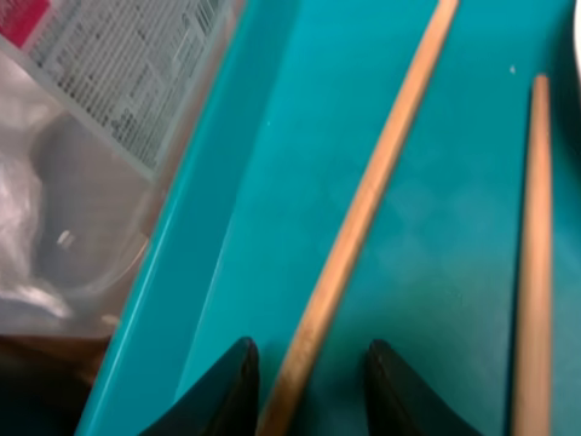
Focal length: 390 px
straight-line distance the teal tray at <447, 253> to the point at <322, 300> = 0.037m
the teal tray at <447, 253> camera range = 0.107m
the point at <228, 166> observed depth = 0.134m
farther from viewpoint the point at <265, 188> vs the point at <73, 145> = the point at <73, 145>
